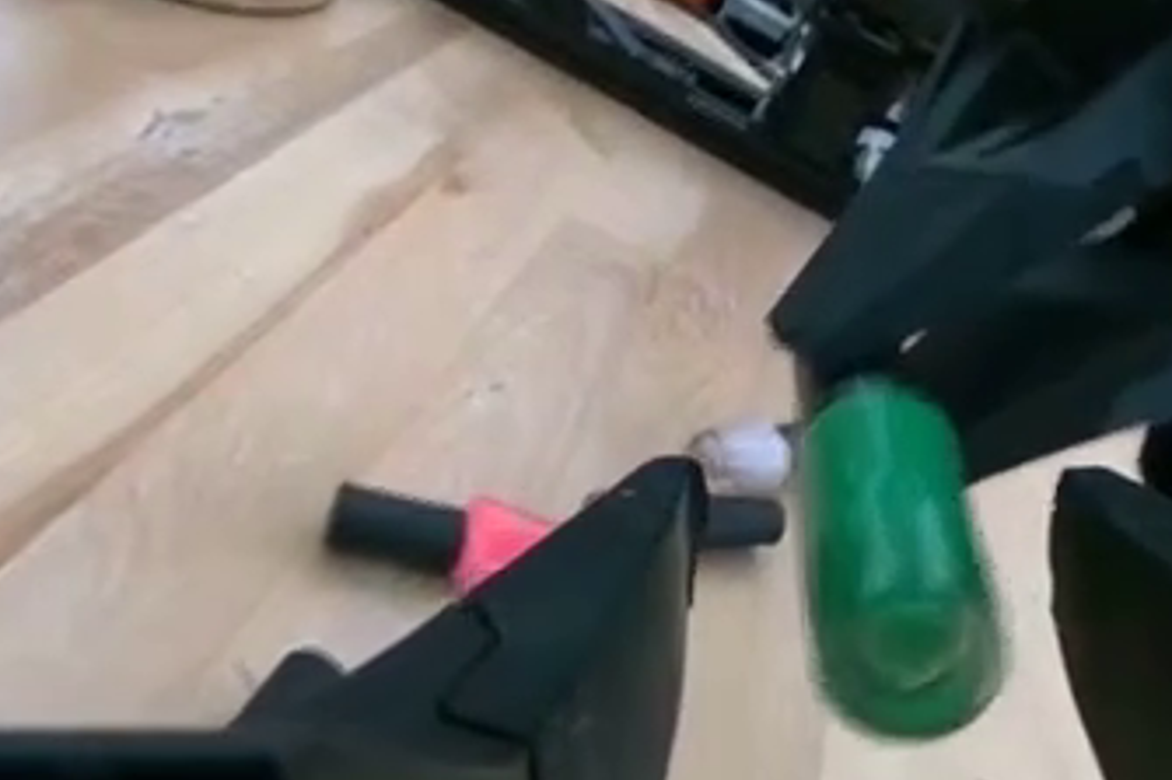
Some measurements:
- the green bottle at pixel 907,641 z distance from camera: 99 millimetres
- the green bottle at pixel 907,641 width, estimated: 17 millimetres
